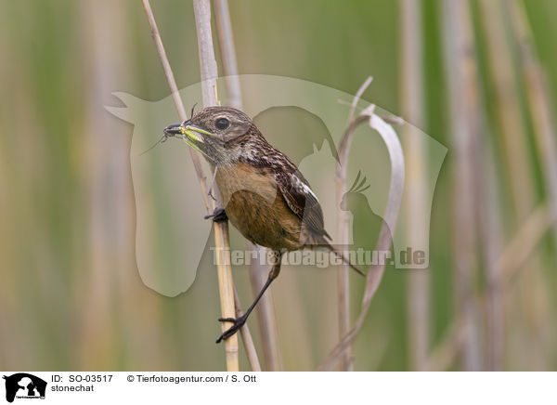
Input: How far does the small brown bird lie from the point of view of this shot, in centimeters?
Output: 35.5
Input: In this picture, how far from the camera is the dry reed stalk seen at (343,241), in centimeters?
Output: 38.2
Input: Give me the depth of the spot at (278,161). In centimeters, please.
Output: 35.5
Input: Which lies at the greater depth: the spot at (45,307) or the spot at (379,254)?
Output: spot at (45,307)
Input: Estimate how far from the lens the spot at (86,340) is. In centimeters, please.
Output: 47.9
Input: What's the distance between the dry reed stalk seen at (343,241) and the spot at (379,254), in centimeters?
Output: 1.8
